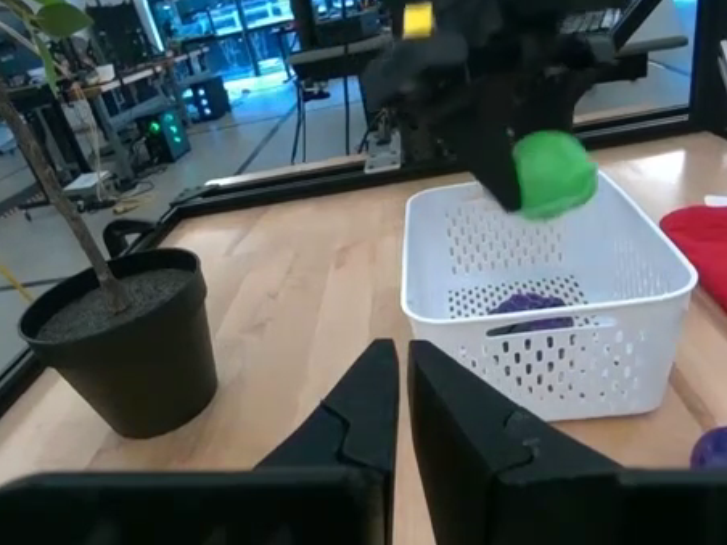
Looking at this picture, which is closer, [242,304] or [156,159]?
[242,304]

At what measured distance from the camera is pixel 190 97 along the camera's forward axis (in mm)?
4378

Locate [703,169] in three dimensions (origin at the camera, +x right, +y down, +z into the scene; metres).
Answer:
(0.367, -0.111, 0.561)

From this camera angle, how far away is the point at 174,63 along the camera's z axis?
4.174 meters

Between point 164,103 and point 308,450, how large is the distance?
15.097ft

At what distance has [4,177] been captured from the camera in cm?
487.5

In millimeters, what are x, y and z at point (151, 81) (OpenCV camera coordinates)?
(-1698, -1536, 4153)

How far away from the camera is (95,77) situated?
3.654m

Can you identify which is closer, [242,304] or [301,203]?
[242,304]

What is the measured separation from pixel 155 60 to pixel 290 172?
391.4 cm

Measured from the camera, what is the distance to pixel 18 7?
278 millimetres

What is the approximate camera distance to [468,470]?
6.7cm

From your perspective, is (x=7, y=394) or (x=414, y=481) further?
(x=7, y=394)

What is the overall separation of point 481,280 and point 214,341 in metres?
0.238

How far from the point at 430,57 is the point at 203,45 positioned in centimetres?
447.2

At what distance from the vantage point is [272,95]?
4.481 metres

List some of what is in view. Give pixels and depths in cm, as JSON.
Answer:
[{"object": "white basket", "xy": [644, 256], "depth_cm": 30.3}]

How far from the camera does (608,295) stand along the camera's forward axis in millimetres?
370
